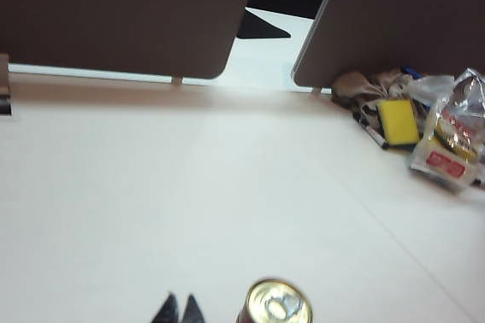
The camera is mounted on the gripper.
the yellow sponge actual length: 10 centimeters
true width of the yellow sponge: 7 centimeters
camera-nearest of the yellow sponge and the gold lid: the gold lid
